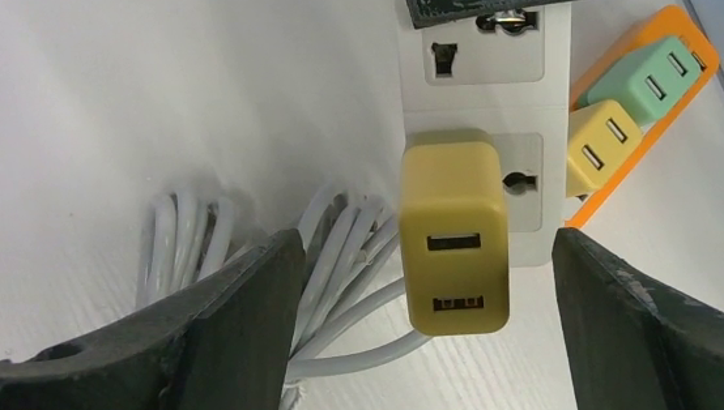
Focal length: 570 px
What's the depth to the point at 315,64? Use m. Roughly 0.287 metres.
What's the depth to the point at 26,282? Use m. Roughly 0.260 metres.
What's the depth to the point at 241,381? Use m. Roughly 0.106 metres.
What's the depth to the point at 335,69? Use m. Roughly 0.289 metres.
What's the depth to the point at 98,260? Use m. Roughly 0.265 metres.
